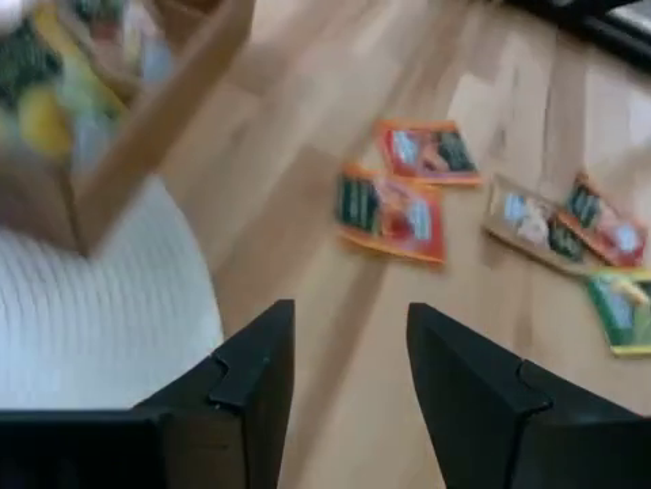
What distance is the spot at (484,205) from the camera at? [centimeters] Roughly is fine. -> I'd estimate 33 centimeters.
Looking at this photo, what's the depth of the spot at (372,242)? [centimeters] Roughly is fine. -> Maybe 27 centimeters.
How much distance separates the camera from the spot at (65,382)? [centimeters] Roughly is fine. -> It's roughly 19 centimeters from the lens.
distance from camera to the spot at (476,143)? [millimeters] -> About 368 millimeters from the camera.
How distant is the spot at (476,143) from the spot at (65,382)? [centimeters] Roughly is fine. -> approx 33 centimeters
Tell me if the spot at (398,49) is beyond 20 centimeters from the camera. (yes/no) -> yes
